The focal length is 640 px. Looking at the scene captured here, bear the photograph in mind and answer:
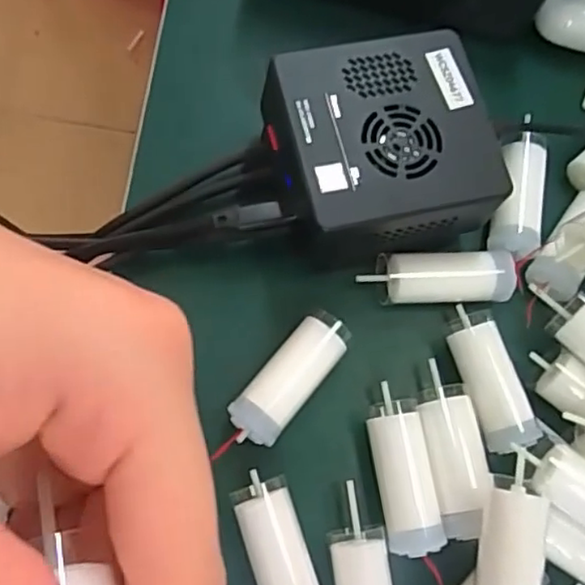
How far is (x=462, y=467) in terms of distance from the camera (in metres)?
0.235

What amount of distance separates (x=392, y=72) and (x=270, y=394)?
12.9 centimetres

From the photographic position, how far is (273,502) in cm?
22.5

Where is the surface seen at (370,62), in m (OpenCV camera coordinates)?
(0.030, -0.087, 0.241)

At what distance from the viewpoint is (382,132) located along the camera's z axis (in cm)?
23.4

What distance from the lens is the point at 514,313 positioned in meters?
0.262

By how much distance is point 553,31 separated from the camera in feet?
0.994

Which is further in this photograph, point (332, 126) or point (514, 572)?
point (332, 126)

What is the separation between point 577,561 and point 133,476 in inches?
7.66

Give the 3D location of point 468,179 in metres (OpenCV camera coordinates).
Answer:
(0.063, -0.041, 0.230)

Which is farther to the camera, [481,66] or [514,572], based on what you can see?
[481,66]

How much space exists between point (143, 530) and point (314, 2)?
0.266 meters

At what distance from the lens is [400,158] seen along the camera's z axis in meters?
0.232

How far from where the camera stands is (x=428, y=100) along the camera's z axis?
0.240 metres

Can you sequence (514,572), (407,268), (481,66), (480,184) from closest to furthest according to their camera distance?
(514,572)
(480,184)
(407,268)
(481,66)

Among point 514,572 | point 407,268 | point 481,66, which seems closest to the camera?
point 514,572

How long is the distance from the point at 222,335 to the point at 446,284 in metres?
0.092

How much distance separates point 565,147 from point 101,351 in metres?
0.252

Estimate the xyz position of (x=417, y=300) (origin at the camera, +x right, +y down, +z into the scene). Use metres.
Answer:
(0.051, 0.003, 0.260)

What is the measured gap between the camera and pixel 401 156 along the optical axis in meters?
0.232

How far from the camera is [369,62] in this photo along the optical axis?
0.241 metres

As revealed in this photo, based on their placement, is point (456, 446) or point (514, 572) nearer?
point (514, 572)

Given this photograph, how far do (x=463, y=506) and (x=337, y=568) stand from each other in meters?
0.050
